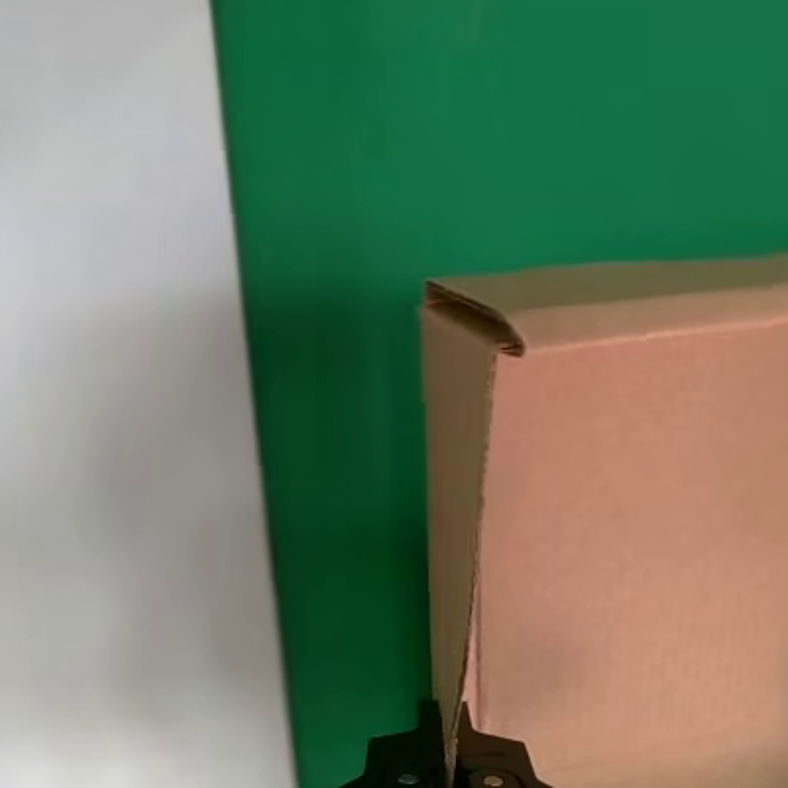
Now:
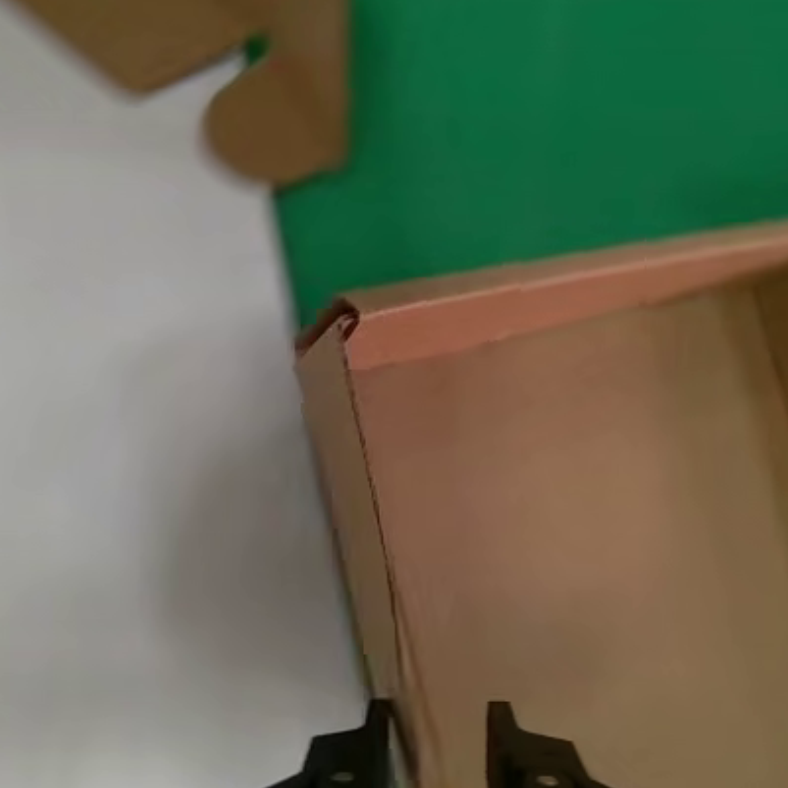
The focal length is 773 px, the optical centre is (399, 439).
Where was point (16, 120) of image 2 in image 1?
out of view
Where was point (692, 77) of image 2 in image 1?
out of view
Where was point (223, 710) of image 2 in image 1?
[105, 465]
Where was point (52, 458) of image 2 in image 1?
out of view
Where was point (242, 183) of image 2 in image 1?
out of view
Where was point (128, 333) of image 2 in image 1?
[36, 48]
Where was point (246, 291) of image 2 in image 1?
[172, 27]
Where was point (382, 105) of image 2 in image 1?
out of view
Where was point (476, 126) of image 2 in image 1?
out of view
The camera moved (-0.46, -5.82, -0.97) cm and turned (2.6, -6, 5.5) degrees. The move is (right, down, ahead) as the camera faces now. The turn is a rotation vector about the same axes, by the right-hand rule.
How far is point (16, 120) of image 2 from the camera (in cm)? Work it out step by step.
Same point in image 1: out of view, so can't triangulate
Estimated depth ≈ 24.1 cm
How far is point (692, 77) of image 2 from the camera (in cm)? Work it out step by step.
Same point in image 1: out of view, so can't triangulate
Estimated depth ≈ 27.6 cm
